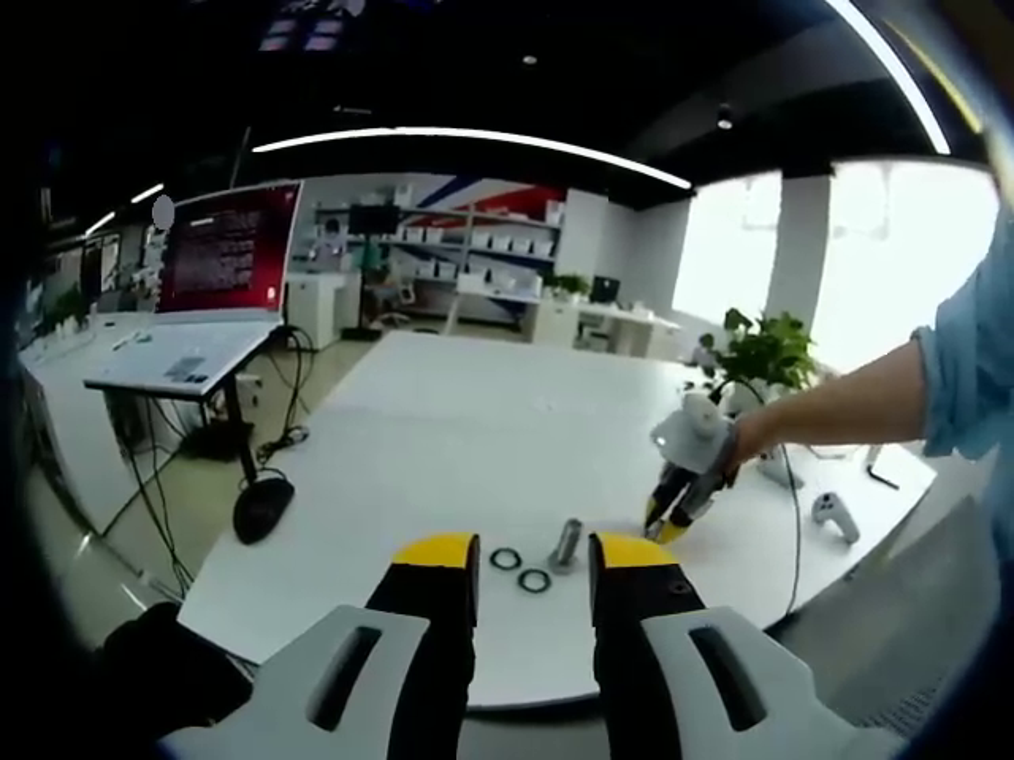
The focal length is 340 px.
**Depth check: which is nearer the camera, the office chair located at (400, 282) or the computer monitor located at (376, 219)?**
the computer monitor

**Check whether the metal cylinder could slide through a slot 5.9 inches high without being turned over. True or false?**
true

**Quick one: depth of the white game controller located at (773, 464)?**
21.5 inches

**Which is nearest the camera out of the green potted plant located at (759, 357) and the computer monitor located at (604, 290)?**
the green potted plant

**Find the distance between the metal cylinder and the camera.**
12.6 inches

